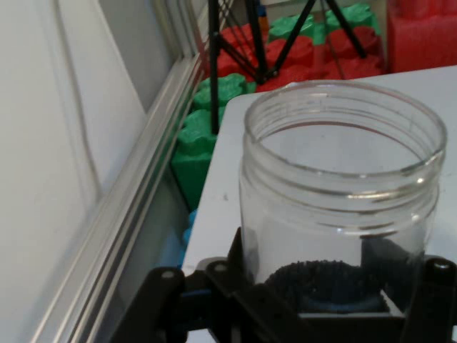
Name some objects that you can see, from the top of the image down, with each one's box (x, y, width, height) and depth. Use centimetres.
- black tripod: [209, 0, 157, 134], 97.1 cm
- red plastic block: [388, 0, 69, 72], 77.7 cm
- green plastic block: [326, 4, 49, 28], 112.1 cm
- green plastic block: [269, 15, 46, 26], 117.8 cm
- green plastic block: [313, 23, 13, 23], 114.2 cm
- red plastic block: [221, 24, 32, 23], 118.4 cm
- red plastic block: [326, 26, 56, 35], 100.3 cm
- red plastic block: [266, 36, 48, 32], 104.5 cm
- red plastic block: [218, 51, 23, 26], 110.0 cm
- red plastic block: [325, 55, 58, 24], 92.7 cm
- red plastic block: [256, 65, 54, 27], 98.1 cm
- green plastic block: [199, 73, 47, 19], 102.9 cm
- green plastic block: [247, 81, 10, 13], 101.3 cm
- green plastic block: [193, 85, 53, 26], 99.3 cm
- green plastic block: [219, 106, 7, 21], 94.6 cm
- green plastic block: [177, 110, 39, 46], 88.0 cm
- green plastic block: [171, 151, 41, 60], 90.9 cm

